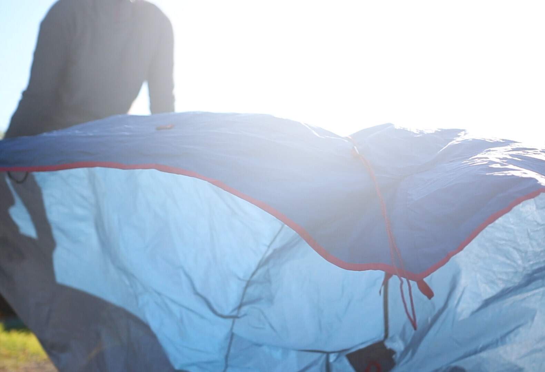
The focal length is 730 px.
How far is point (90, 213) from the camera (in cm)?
265.5
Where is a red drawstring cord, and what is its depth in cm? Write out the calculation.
Pixel: (392, 241)
Endpoints: (351, 137), (416, 328)
Apparent size = √((416 − 351)² + (328 − 137)²) = 202 px
Actual size ≈ 60.0 cm
Depth = focal length × actual size ÷ apparent size = 730 × 60.0 ÷ 202 = 216.8 cm
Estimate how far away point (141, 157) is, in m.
2.37
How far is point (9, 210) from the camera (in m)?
2.82
